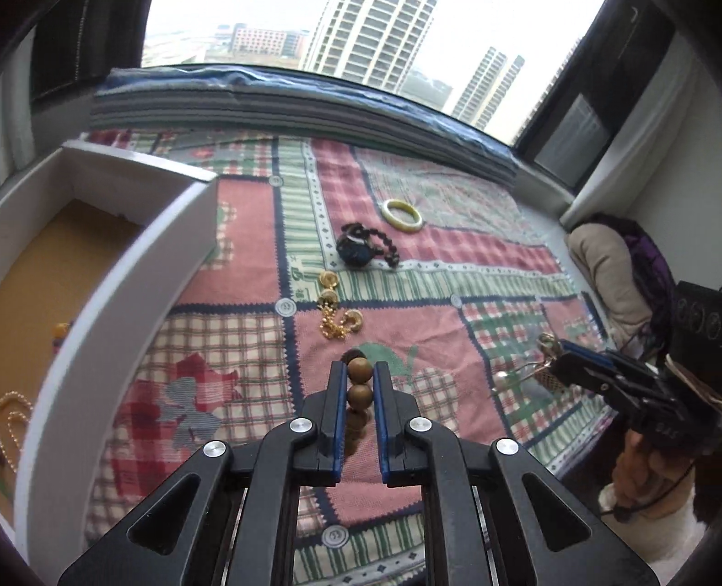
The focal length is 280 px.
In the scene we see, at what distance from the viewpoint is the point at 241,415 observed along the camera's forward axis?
0.710ft

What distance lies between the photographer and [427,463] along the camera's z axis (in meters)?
0.07

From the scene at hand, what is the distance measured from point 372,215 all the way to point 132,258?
37.3 centimetres

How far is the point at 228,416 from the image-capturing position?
210mm

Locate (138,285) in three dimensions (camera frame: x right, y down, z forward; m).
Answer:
(-0.175, -0.007, 0.172)

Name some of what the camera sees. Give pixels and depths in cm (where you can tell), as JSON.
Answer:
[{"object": "dark bead bracelet", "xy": [359, 247]}, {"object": "brown wooden bead bracelet", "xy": [359, 395]}, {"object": "pale jade bangle", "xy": [401, 215]}, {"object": "open white box", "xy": [130, 279], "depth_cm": 15.9}, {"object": "pearl string", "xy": [12, 417]}, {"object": "folded grey mat", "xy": [314, 109], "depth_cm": 51.5}]

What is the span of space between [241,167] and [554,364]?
1.639 feet

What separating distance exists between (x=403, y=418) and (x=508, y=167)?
0.94m

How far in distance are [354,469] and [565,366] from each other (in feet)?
0.64

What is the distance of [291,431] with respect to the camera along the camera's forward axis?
78 millimetres

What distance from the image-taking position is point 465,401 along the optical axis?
0.31m

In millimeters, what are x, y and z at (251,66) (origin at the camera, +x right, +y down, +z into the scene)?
(-259, -547, 478)

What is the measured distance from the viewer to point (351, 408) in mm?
127

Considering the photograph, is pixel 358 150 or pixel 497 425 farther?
pixel 358 150

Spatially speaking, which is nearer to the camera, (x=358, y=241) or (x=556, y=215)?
(x=358, y=241)

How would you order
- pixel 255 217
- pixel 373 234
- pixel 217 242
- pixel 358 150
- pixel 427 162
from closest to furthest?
pixel 217 242 → pixel 255 217 → pixel 373 234 → pixel 358 150 → pixel 427 162

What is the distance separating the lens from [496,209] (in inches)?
27.41

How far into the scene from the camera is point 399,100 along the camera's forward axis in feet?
1.99
